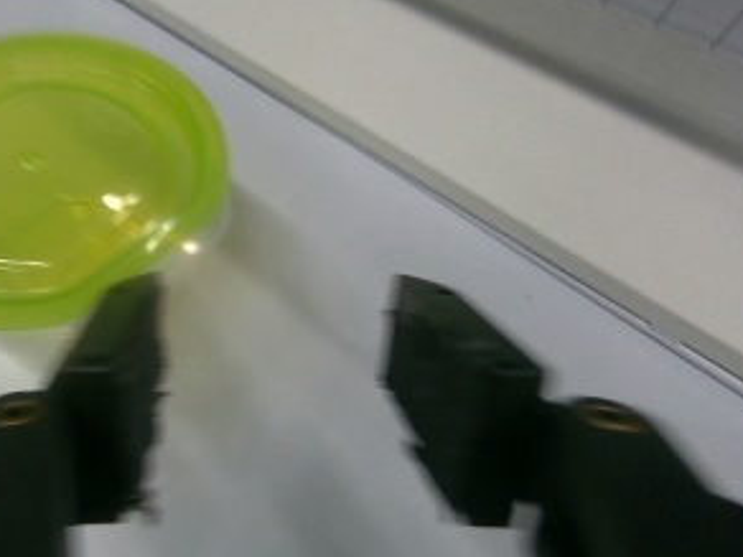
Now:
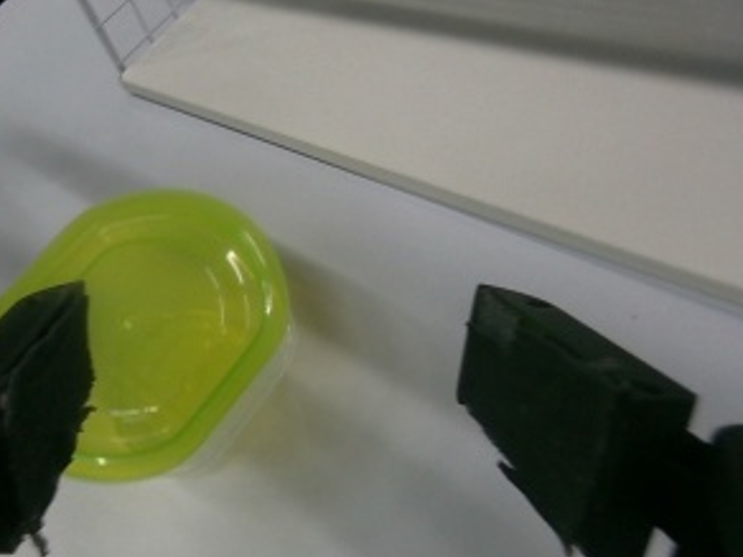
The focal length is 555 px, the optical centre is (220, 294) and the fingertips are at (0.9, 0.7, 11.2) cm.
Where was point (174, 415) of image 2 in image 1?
[53, 279]
